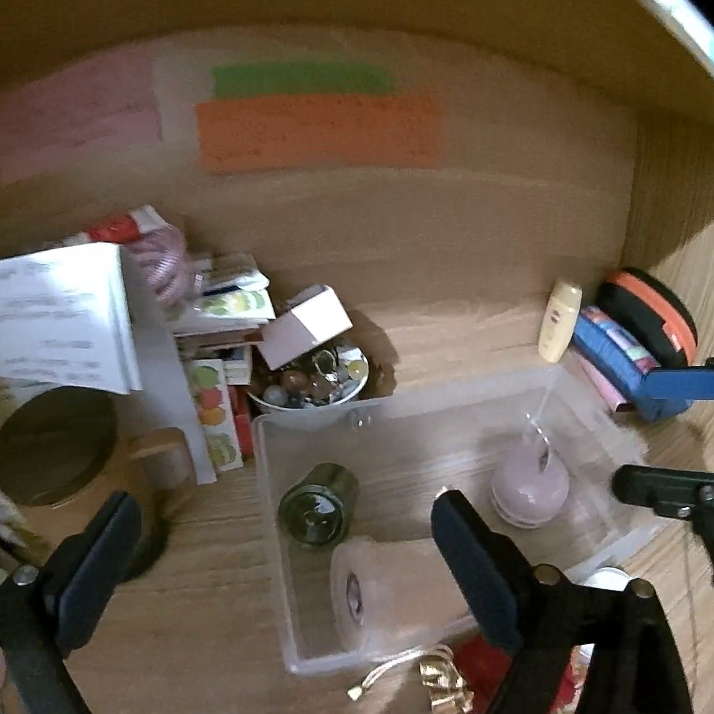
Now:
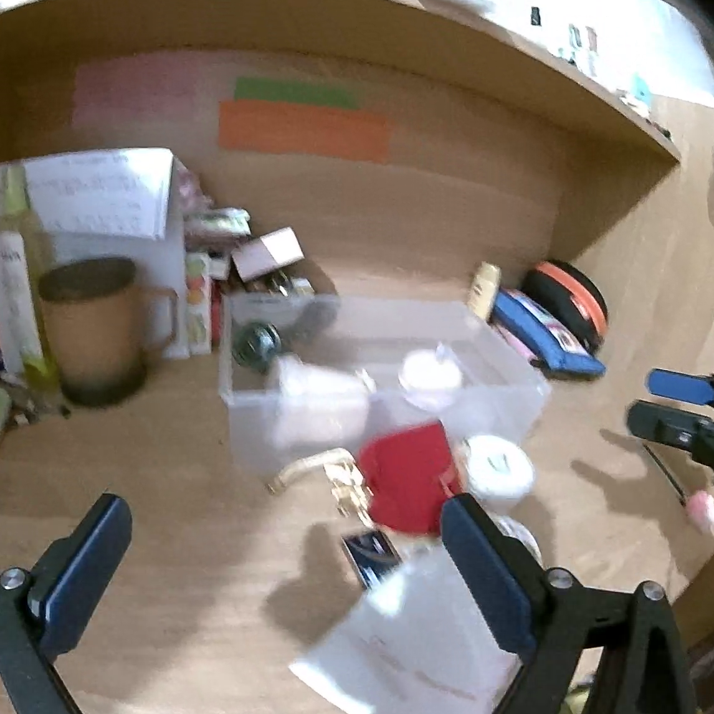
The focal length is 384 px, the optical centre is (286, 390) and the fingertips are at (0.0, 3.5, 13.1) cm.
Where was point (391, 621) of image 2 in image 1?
out of view
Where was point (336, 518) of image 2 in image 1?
out of view
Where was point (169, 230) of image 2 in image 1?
[147, 356]
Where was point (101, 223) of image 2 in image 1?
[46, 371]
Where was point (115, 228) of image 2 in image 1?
[67, 379]
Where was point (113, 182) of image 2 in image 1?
[39, 307]
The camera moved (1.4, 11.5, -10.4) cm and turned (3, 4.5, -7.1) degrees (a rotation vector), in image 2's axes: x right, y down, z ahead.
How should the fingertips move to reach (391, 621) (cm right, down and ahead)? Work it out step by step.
Match in image 1: out of view, so can't triangulate
Estimated depth ≈ 15.3 cm
Right of the camera ≈ 5.0 cm
Down from the camera ≈ 11.0 cm
From the fingertips = (right, down, depth) - fingertips = (5.0, 11.0, 15.3) - (0.0, 3.5, 13.1) = (5.0, 7.5, 2.2) cm
Between the fingers? no
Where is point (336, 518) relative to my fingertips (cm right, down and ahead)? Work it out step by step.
Match in image 1: out of view, so can't triangulate
Estimated depth ≈ 24.5 cm
Right of the camera ≈ 3.3 cm
Down from the camera ≈ 8.6 cm
From the fingertips = (right, down, depth) - fingertips = (3.3, 8.6, 24.5) - (0.0, 3.5, 13.1) = (3.3, 5.1, 11.4) cm
Between the fingers? no
